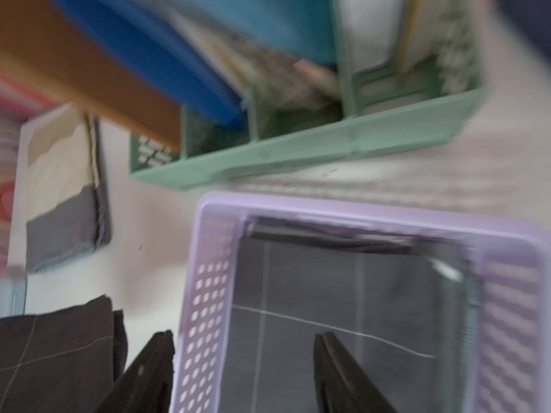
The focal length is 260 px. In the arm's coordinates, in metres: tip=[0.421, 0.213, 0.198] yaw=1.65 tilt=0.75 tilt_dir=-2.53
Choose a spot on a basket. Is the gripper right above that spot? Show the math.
Basket: at (394, 113)
Where the gripper would land: (326, 288)
Offset right in the picture ≈ 0.063 m
Offset up in the picture ≈ 0.124 m
Picture right, in the arm's axes = (cos(yaw), sin(yaw)) = (cos(1.65), sin(1.65)) = (-0.079, 0.997)
Picture up, in the arm's axes = (-sin(yaw), cos(yaw)) = (-0.997, -0.079)
Move = offset right × picture right + offset up × picture up = 0.063 × (-0.079, 0.997) + 0.124 × (-0.997, -0.079) = (-0.129, 0.053) m
Goal = tip + move = (0.421, 0.213) + (-0.129, 0.053) = (0.292, 0.266) m
Distance to move = √((-0.129)² + 0.053²) = 0.139 m
Lined up (within 0.02 m)? 0.139 ≥ 0.02, so no
